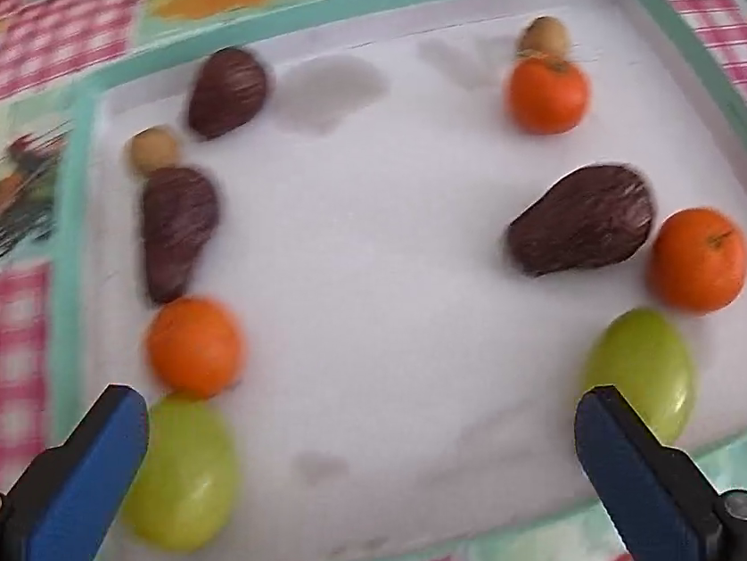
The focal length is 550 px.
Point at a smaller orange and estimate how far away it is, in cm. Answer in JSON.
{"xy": [193, 336], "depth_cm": 16.6}
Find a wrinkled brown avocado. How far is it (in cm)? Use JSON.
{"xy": [590, 219], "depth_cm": 17.2}
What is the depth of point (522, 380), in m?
0.177
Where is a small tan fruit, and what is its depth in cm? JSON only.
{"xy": [154, 147], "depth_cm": 21.7}
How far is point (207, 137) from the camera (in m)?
0.235
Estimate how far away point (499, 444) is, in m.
0.168
